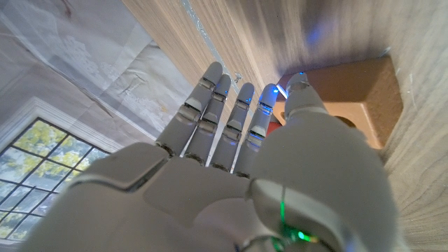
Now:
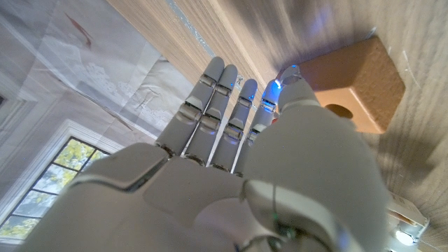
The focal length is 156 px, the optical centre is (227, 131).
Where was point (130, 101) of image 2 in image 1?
[113, 85]
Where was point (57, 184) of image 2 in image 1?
[16, 171]
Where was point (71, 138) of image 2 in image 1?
[38, 119]
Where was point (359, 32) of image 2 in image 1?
[373, 50]
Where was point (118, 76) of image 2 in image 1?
[101, 56]
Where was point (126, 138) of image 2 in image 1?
[105, 125]
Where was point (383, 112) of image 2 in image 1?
[384, 129]
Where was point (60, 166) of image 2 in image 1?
[21, 151]
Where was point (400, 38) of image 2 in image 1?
[410, 62]
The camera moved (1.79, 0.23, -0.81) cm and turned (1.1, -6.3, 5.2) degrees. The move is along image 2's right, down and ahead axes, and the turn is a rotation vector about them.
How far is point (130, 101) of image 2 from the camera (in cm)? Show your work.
Same point in image 1: (113, 85)
Lens distortion: small
With the camera's turn undone = (113, 85) rotated by (-1.1, 6.3, -5.2) degrees = (135, 100)
Disparity in x = 135 − 130 = 5 px, too small to triangulate
Depth by eye ≈ 42.9 cm
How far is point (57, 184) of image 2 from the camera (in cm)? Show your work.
Same point in image 1: (16, 171)
Lens distortion: small
With the camera's turn undone = (16, 171) rotated by (-1.1, 6.3, -5.2) degrees = (61, 185)
Disparity in x = 61 − 57 = 4 px, too small to triangulate
Depth by eye ≈ 38.5 cm
